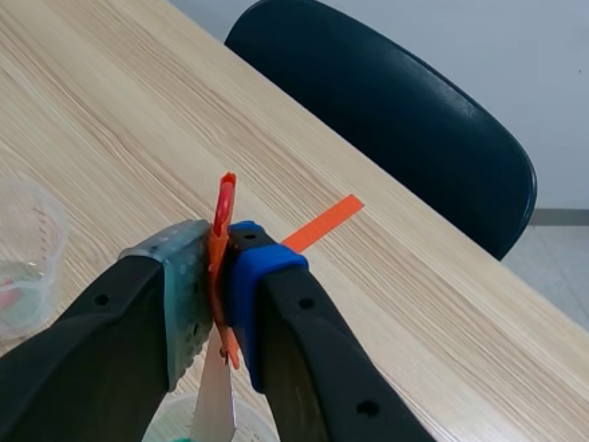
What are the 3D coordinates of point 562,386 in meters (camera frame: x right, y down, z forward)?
(0.234, 0.144, 0.463)

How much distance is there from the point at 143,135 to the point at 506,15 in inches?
33.27

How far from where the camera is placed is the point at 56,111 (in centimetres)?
52.0

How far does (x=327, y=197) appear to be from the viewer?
1.766ft

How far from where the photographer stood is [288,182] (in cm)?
53.8

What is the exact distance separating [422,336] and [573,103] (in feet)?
3.53

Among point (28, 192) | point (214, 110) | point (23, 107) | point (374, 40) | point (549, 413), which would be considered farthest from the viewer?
point (374, 40)

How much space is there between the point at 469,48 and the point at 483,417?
2.885 feet

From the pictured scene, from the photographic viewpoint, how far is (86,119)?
522 mm

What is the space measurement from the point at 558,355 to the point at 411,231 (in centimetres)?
17.5

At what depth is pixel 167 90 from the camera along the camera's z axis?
1.917 feet

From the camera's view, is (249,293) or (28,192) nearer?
(249,293)

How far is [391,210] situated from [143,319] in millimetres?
476

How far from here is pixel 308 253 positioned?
0.48 m

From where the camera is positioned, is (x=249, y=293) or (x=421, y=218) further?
(x=421, y=218)

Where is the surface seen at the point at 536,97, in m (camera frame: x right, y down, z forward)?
(0.564, -0.290, 1.251)

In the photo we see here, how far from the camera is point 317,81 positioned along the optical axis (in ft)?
2.11

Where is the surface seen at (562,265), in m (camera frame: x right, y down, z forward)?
(0.811, 0.136, 1.615)

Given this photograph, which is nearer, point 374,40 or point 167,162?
point 167,162

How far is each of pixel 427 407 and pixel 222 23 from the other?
2.534ft

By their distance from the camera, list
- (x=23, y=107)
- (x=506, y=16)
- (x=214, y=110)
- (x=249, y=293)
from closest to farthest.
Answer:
1. (x=249, y=293)
2. (x=23, y=107)
3. (x=214, y=110)
4. (x=506, y=16)

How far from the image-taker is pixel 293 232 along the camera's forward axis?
1.631ft

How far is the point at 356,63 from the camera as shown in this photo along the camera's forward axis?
62.5 centimetres
